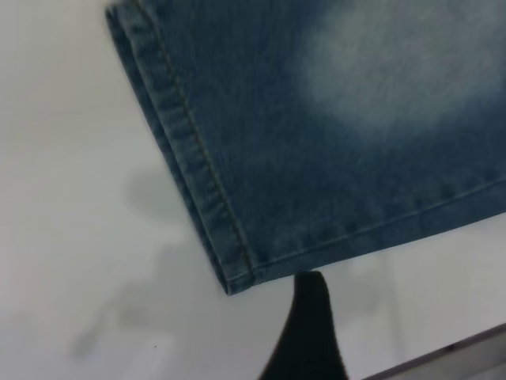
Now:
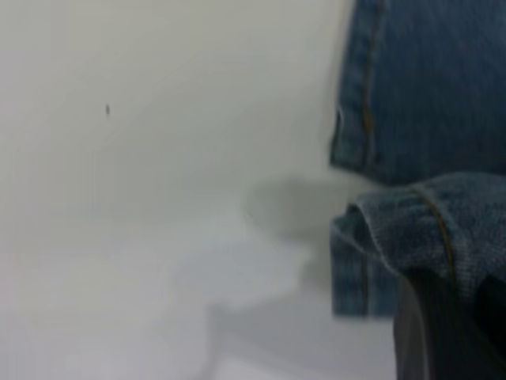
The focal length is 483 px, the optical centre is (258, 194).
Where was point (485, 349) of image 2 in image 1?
on the gripper
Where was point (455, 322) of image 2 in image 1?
on the gripper
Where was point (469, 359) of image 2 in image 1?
on the gripper
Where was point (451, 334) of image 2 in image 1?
on the gripper
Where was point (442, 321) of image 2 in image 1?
on the gripper
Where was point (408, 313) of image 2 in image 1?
on the gripper
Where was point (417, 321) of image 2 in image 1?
on the gripper
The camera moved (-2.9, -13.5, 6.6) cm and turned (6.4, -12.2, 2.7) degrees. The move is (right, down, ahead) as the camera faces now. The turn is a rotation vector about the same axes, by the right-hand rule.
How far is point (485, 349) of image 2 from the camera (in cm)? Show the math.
Match in image 1: it moves with the camera, so can't triangulate
Depth: about 9.0 cm
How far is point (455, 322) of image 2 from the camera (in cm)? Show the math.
Match in image 1: it moves with the camera, so can't triangulate
Depth: about 9.9 cm
